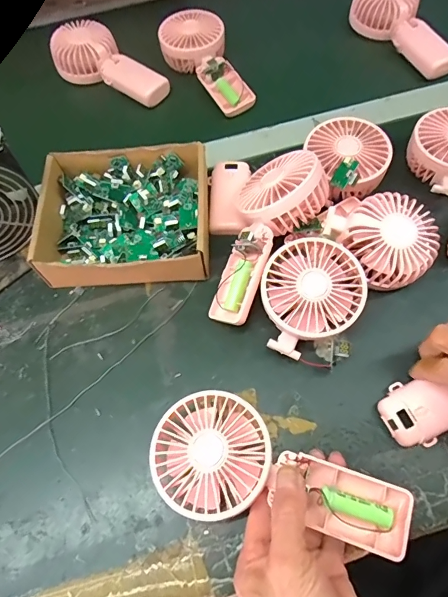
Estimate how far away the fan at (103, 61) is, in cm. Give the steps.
Opposite edges: (58, 27), (152, 107)
Real span ~ 16.8 cm
Span in pixels = sqrt((152 - 58)**2 + (107 - 27)**2) = 123 px
Focal length ~ 410 px
Distance = focal length * real span / span in pixels = 410 * 16.8 / 123 = 56.0 cm
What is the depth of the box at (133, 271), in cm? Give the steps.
Opposite edges: (34, 220), (209, 220)
Real span ~ 18.1 cm
Span in pixels = 209 - 34 = 175 px
Distance = focal length * real span / span in pixels = 410 * 18.1 / 175 = 42.4 cm
